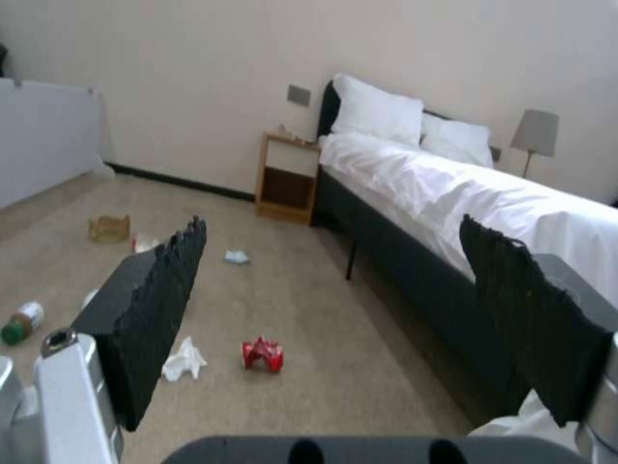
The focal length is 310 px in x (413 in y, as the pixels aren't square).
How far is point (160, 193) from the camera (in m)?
2.108
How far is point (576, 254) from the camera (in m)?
0.612
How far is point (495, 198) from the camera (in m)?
0.801
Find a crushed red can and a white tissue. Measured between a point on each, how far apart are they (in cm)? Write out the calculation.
Crushed red can: pixel (267, 350), depth ~ 91.9 cm
White tissue: pixel (187, 359), depth ~ 86.0 cm
Offset in the image plane ~ 21.3 cm
Depth offset = 91.9 - 86.0 = 5.9 cm
Total distance = sqrt(offset in the image plane**2 + depth offset**2) = sqrt(21.3**2 + 5.9**2) = 22.1 cm
